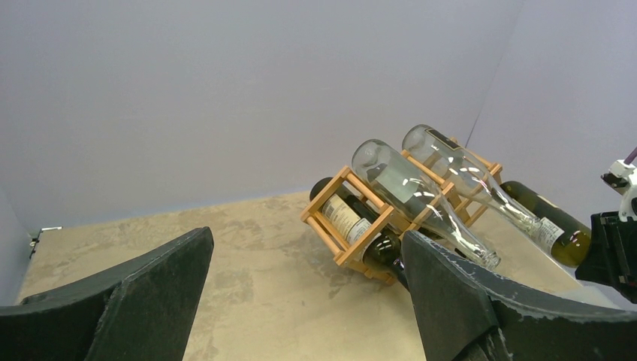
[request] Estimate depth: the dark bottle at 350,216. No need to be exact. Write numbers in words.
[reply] Five hundred sixty-five millimetres
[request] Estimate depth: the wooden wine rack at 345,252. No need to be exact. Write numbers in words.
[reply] Five hundred eleven millimetres
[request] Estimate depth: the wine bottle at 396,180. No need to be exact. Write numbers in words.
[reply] Five hundred fifty-eight millimetres
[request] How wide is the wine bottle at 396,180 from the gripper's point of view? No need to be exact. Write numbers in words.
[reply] Sixty-nine millimetres
